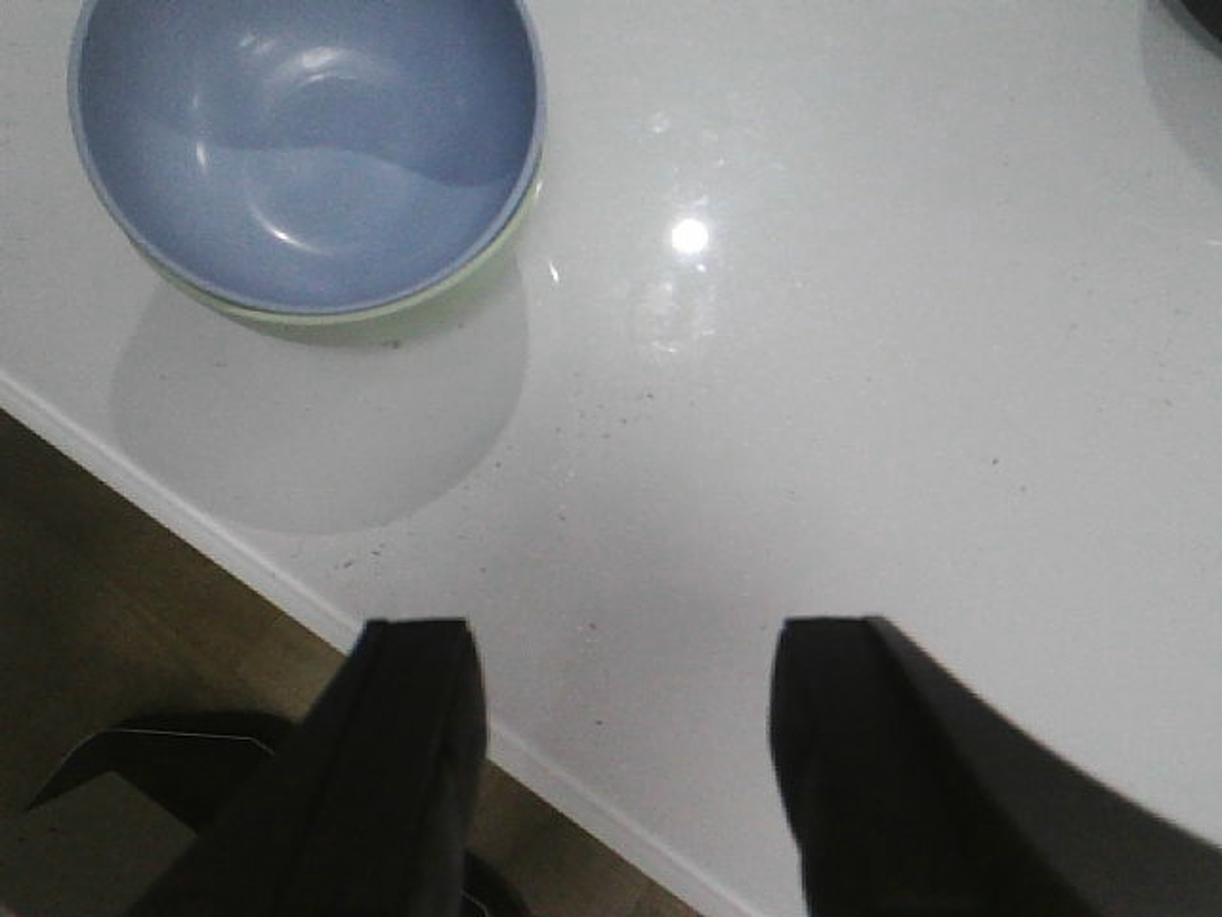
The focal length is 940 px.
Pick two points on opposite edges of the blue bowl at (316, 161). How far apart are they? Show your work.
Actual span: about 12.9 cm
Edge pixels: (83, 161), (537, 161)
Apparent span = 537 - 83 = 454 px
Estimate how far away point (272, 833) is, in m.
0.077
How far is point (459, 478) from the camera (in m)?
0.315
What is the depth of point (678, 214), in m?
0.354
